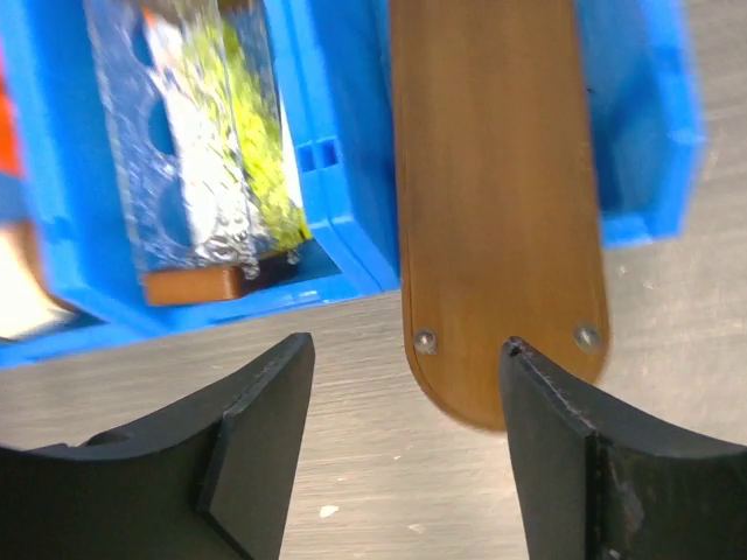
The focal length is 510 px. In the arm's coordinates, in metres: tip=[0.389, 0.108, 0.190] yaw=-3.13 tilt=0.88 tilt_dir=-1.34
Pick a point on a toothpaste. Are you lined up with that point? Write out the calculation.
Toothpaste: at (237, 140)
Going straight down, the gripper lands at: (454, 319)
Offset right in the picture ~ -0.136 m
Offset up in the picture ~ 0.102 m
Picture right, in the arm's axes = (cos(yaw), sin(yaw)) = (cos(-3.13), sin(-3.13)) = (-1.000, -0.012)
Picture up, in the arm's axes = (-sin(yaw), cos(yaw)) = (0.012, -1.000)
Move = offset right * picture right + offset up * picture up = -0.136 * (-1.000, -0.012) + 0.102 * (0.012, -1.000) = (0.137, -0.100) m
Goal = tip + move = (0.389, 0.108) + (0.137, -0.100) = (0.526, 0.008) m
Distance to move = sqrt(0.137**2 + (-0.100)**2) = 0.170 m
Lined up (within 0.02 m)? 0.170 >= 0.02, so no
